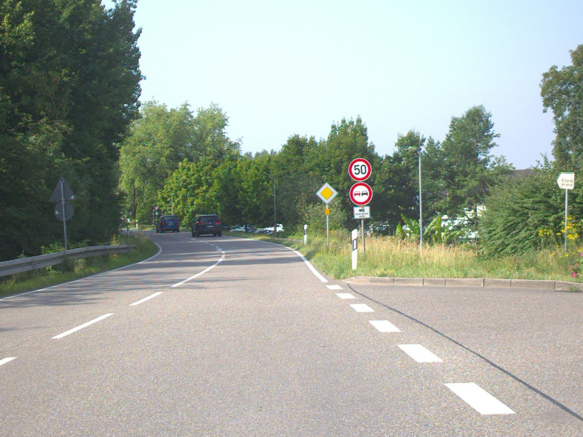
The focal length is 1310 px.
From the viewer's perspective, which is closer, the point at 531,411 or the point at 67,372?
the point at 531,411

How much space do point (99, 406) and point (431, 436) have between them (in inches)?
115

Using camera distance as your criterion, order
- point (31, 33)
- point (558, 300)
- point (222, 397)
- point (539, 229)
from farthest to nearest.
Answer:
point (31, 33) > point (539, 229) > point (558, 300) > point (222, 397)

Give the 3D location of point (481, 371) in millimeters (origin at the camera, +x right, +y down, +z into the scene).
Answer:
(1623, 1307, 11241)

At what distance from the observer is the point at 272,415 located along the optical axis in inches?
361

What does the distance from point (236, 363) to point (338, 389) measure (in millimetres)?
2084

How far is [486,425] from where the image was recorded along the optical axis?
852cm

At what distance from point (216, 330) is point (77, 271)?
18484 millimetres

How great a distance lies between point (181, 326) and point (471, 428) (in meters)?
8.62

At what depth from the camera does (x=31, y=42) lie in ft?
210

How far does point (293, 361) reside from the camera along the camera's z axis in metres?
12.3

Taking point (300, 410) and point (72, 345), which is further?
point (72, 345)

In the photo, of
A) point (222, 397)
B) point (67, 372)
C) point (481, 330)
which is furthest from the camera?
point (481, 330)

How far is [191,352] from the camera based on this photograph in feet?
43.8

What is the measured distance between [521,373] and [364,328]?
4.54 meters

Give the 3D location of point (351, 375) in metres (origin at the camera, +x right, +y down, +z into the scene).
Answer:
(0.51, 1.32, 11.13)

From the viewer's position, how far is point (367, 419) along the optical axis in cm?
906

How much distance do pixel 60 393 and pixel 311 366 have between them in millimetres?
2459

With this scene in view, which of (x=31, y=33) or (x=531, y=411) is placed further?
(x=31, y=33)

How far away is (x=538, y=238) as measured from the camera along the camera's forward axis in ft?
122

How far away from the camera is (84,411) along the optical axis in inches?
375

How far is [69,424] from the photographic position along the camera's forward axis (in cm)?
897

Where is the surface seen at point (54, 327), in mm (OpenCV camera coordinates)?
(-3103, 1427, 17146)
